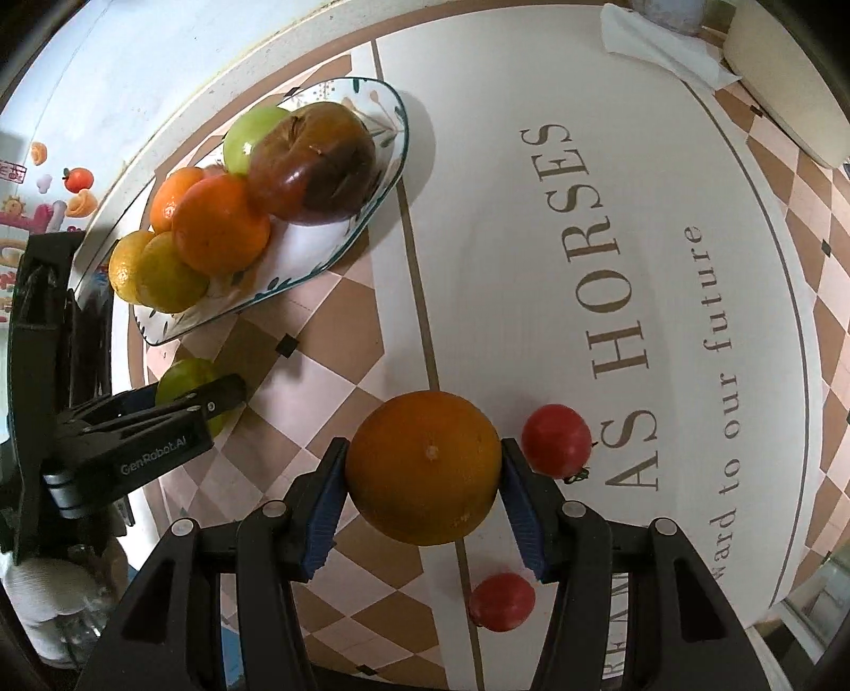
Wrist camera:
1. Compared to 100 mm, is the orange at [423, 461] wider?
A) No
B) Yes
A
